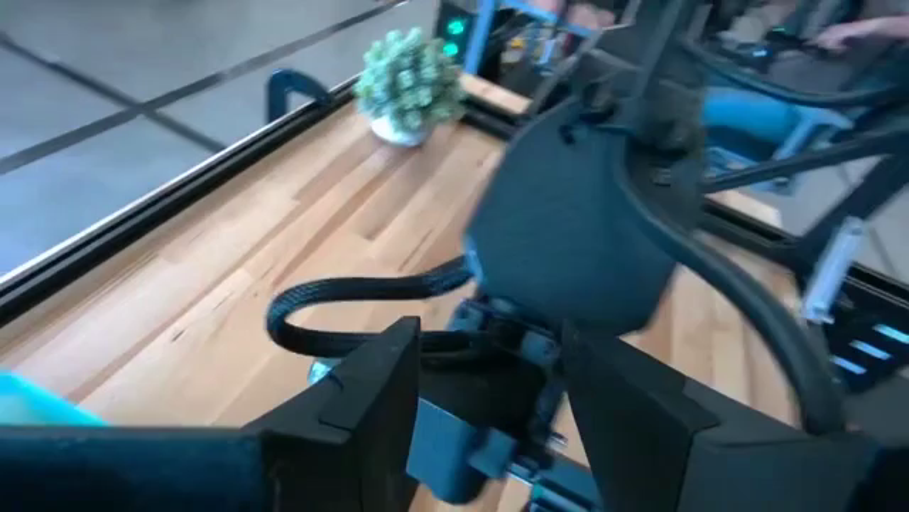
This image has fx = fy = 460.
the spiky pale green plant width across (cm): 14.0
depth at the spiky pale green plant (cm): 58.2
